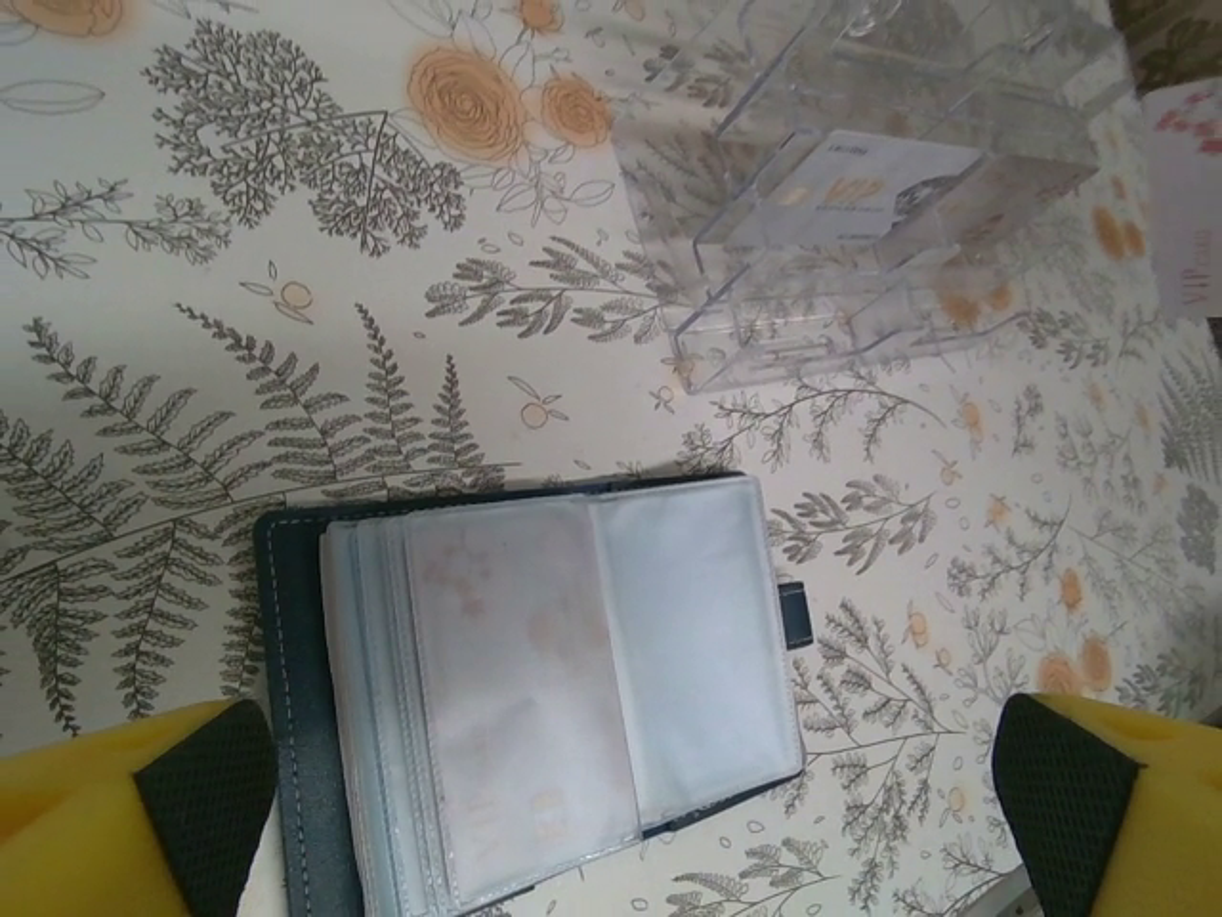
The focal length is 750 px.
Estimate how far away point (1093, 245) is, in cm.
48.4
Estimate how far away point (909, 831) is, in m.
0.275
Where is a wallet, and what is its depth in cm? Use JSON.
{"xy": [558, 686], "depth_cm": 19.7}
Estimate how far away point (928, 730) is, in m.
0.293
